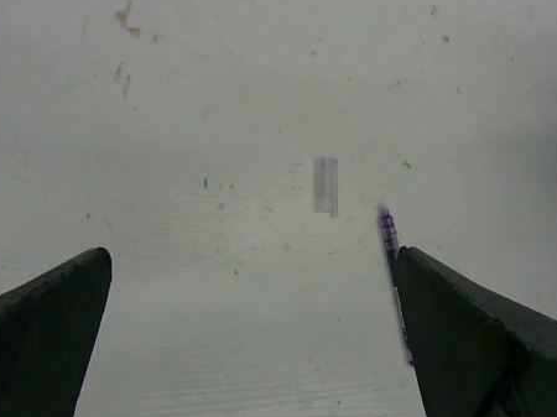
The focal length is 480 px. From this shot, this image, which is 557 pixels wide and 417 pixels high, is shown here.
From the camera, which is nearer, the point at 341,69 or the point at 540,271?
the point at 341,69

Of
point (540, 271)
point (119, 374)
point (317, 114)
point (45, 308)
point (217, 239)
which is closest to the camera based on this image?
point (45, 308)

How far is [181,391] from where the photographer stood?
1.017ft

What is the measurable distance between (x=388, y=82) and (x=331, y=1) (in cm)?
8.0

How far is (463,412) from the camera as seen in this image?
0.330 ft

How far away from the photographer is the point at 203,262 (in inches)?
12.79

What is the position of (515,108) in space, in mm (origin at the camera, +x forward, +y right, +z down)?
(422, 212, -90)

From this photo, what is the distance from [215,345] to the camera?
320 mm

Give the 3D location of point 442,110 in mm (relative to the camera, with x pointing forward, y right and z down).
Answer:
(398, 138, -82)

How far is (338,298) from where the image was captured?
1.142ft

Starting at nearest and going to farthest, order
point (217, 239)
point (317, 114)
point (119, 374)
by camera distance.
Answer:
1. point (119, 374)
2. point (217, 239)
3. point (317, 114)

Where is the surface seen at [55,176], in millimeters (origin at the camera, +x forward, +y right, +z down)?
(306, -141, -21)

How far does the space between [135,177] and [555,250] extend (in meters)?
0.349

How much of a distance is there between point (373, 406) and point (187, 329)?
141 millimetres

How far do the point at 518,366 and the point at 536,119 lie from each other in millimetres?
414

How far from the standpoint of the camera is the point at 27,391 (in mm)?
100

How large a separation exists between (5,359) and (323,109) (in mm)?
306

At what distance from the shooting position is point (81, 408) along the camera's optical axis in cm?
29.3

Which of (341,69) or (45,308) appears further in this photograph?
(341,69)

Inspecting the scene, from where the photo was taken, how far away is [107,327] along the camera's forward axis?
0.303 meters

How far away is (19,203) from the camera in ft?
0.977

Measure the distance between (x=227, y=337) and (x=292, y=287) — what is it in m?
0.055
